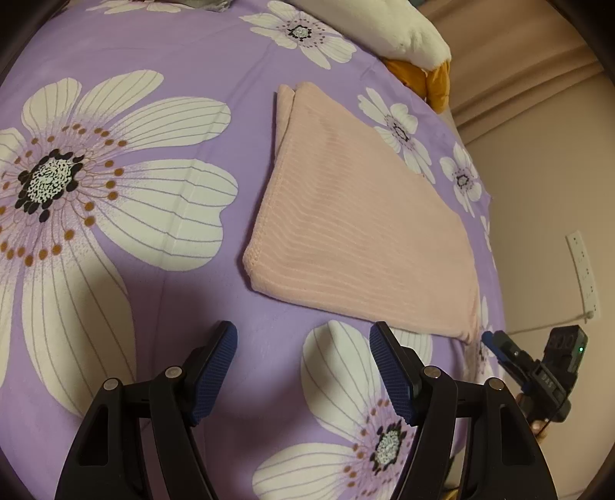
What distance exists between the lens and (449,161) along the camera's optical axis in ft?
1.76

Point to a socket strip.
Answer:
(582, 277)

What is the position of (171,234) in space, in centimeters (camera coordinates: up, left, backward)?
(1.6, 7.1, -11.0)

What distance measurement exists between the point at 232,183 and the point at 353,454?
0.21m

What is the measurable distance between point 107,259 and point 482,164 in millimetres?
1702

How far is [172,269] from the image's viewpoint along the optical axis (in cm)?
10.5

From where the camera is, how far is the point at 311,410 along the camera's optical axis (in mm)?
125

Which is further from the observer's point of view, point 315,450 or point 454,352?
point 454,352

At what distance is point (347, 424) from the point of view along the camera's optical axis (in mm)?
135

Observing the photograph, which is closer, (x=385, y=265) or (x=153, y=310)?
(x=153, y=310)

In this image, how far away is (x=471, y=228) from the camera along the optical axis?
518mm

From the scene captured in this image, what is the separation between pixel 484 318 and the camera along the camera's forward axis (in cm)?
39.5

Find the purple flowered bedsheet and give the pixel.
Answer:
(191,49)

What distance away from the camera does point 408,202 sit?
0.27 m

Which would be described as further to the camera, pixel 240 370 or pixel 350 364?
pixel 350 364

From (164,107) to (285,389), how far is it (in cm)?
20.9

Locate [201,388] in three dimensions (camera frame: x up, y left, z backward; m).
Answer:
(-0.044, 0.037, -0.069)

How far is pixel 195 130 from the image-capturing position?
136 mm

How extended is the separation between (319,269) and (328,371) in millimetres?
67

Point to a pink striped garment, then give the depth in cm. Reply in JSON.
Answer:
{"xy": [357, 215], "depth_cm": 19.0}
